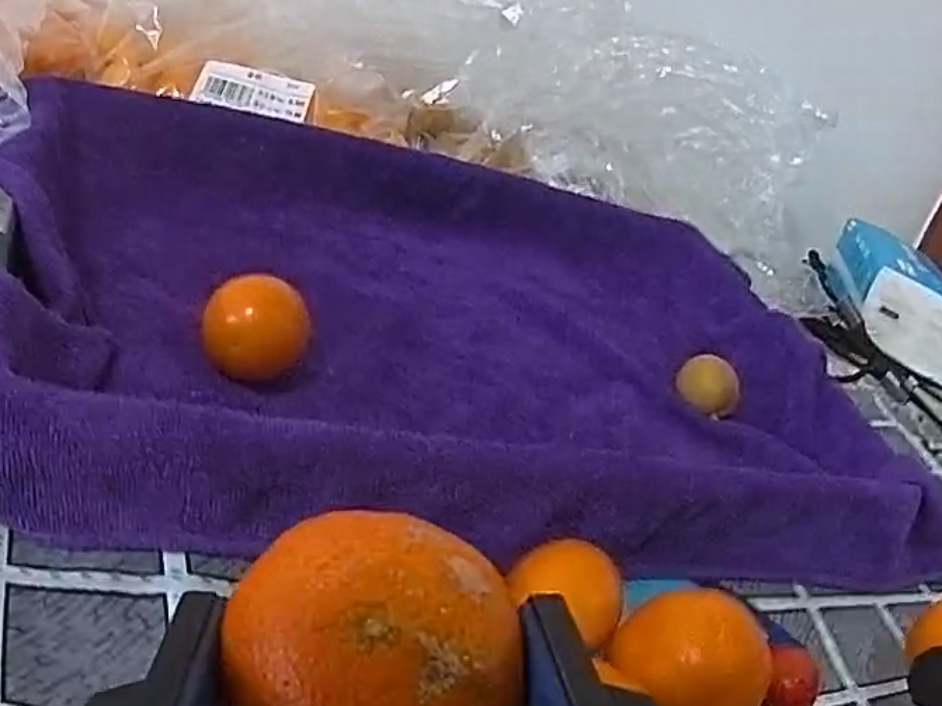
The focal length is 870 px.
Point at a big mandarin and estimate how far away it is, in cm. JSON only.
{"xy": [372, 661], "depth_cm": 9.9}
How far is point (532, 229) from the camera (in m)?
0.40
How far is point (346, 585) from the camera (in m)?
0.10
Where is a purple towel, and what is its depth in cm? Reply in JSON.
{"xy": [506, 331], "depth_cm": 33.4}
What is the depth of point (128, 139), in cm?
32.1
